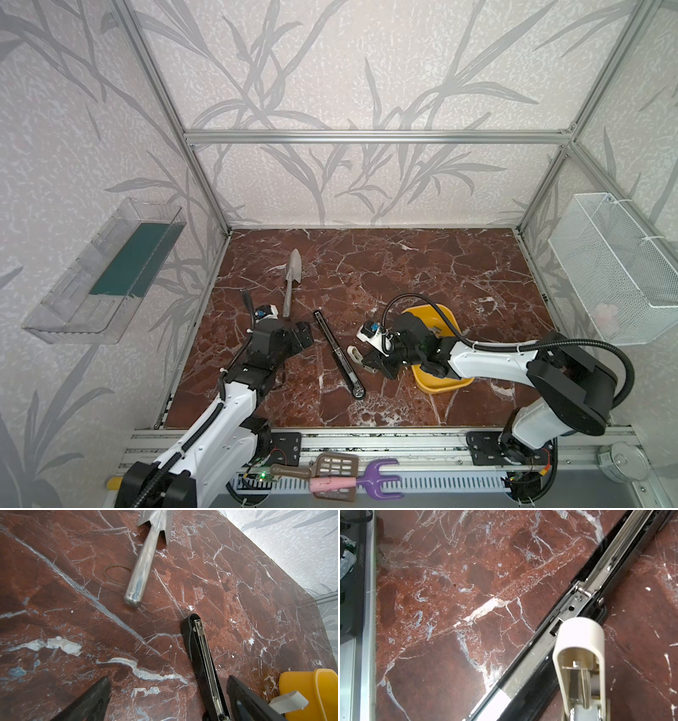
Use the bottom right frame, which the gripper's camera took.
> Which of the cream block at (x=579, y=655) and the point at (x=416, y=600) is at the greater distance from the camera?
The point at (x=416, y=600) is deeper.
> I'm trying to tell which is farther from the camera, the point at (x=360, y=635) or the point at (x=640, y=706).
Farther: the point at (x=360, y=635)
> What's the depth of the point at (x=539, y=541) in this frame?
It's 8.5 in away.
